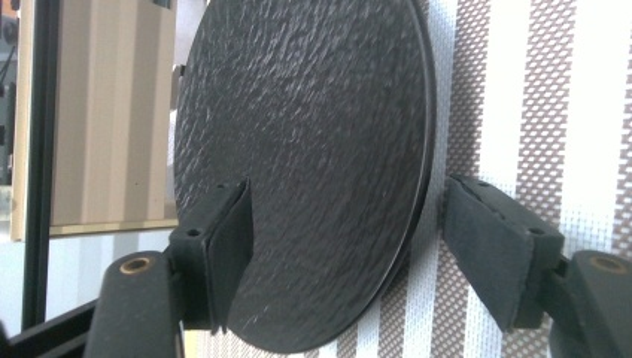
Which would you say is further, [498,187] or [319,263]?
[319,263]

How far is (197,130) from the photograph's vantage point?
22.5 centimetres

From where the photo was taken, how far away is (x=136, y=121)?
43.42 inches

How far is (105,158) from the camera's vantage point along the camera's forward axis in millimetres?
1047

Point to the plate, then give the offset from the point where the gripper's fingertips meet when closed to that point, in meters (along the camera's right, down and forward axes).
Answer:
[306,127], offset (-0.015, -0.031, 0.046)

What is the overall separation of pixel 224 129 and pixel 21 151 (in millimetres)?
946

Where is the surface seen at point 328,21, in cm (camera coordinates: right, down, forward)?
(0.6, -6.8, 14.0)

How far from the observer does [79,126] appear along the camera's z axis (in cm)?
99.4

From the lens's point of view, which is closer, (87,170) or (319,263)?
(319,263)

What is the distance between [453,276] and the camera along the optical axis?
0.109m

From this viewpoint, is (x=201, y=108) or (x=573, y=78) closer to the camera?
(x=573, y=78)

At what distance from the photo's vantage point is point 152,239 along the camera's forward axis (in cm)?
113.5

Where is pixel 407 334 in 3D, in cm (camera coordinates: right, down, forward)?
(3.5, 5.9, 12.1)

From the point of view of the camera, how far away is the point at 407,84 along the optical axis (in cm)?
10.2

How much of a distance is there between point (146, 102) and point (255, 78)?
110.4 centimetres

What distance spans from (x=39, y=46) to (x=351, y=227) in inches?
35.70

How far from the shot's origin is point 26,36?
0.819 m

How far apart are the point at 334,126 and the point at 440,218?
5.9 centimetres
